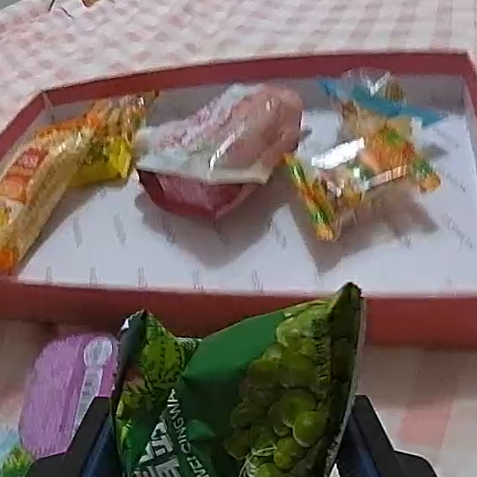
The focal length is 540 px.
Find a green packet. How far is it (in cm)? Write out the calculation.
Pixel: (230, 424)
Endpoints: (116, 412), (351, 400)
Size in the image = sqrt((351 - 116)^2 + (412 - 400)^2) = 235 px
Actual size: about 4.6 cm
Distance from the camera = focal length * actual size / size in the image = 540 * 4.6 / 235 = 10.6 cm
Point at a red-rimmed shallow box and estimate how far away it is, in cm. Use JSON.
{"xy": [430, 262], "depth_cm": 20.9}
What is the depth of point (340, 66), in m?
0.287
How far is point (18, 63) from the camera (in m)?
0.548
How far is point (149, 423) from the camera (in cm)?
10.3
